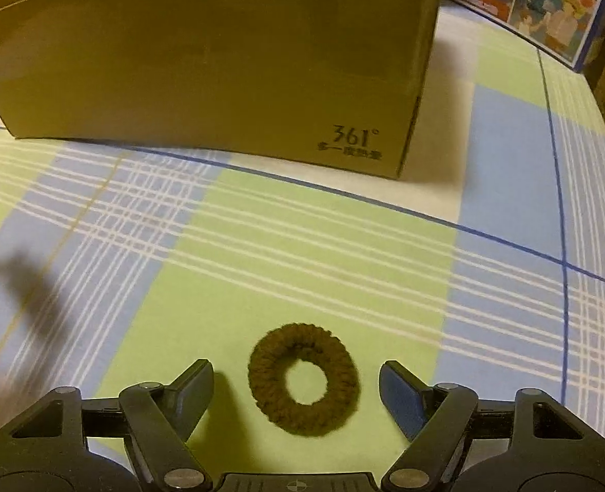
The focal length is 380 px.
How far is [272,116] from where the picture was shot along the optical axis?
20.6 centimetres

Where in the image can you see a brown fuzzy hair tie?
[304,379]

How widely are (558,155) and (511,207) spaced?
0.293ft

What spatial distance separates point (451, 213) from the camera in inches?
8.47

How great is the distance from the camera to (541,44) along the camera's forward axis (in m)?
0.35

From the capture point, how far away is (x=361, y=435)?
148mm

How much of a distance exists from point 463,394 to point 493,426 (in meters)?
0.01

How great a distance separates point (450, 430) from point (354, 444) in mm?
87

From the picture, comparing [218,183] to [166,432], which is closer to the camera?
[166,432]

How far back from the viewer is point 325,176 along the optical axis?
229 mm

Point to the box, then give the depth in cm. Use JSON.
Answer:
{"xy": [205, 59], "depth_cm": 18.0}

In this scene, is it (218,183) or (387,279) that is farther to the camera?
(218,183)

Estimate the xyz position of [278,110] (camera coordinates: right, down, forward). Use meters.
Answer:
(-0.013, -0.074, 0.202)

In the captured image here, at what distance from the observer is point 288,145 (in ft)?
0.73

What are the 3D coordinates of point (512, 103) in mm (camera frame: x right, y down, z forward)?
(182, -127, 284)

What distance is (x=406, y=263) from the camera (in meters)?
0.20

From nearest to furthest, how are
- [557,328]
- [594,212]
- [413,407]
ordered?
[413,407]
[557,328]
[594,212]

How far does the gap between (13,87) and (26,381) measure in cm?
21.5

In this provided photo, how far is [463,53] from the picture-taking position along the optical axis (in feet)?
1.08
